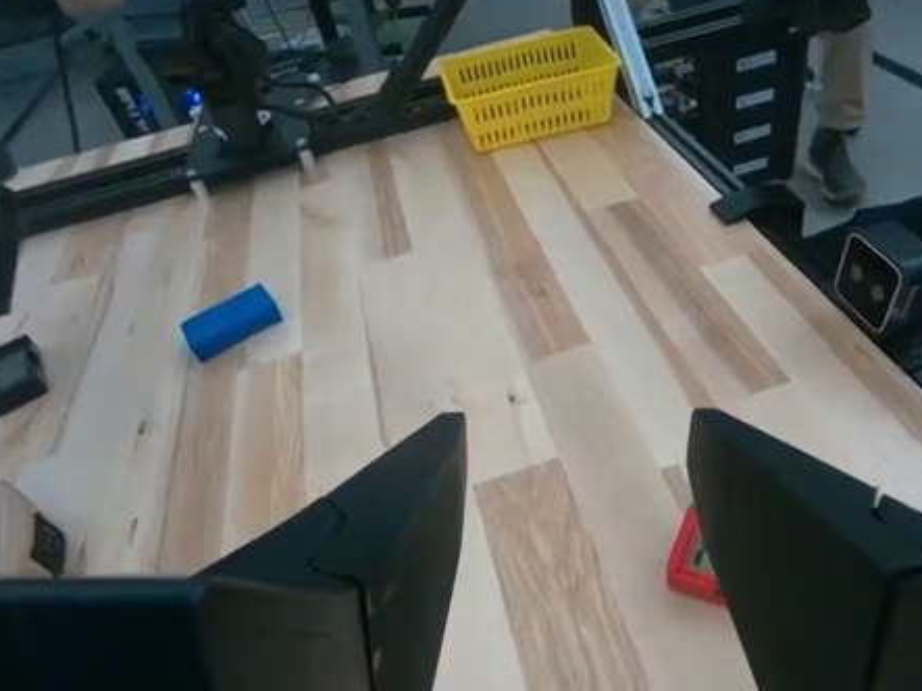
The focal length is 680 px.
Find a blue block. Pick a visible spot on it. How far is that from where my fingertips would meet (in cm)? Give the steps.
Where the fingertips would meet: pixel (587, 441), depth ≈ 11.0 cm
Blue block: pixel (240, 315), depth ≈ 46.4 cm
Ahead = object depth − fingertip depth = 46.4 − 11.0 = 35.4 cm
Right of the fingertips ≈ -20.6 cm
Down from the fingertips ≈ -2.5 cm
Straight-line distance = √(ahead² + right² + down²) = √(35.4² + (-20.6)² + (-2.5)²) = 41.0 cm
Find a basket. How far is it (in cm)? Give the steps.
Position in the image: (531, 88)
Opposite edges: (457, 106), (619, 67)
Size in pixels = √((619 − 457)² + (106 − 67)²) = 167 px
Real size ≈ 14.6 cm
Depth = focal length × real size ÷ size in pixels = 680 × 14.6 ÷ 167 = 59.4 cm
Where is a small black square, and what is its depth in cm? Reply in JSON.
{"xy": [13, 381], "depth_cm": 45.1}
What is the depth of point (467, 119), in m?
0.59
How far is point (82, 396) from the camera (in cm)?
45.2
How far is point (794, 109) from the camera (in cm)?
78.0
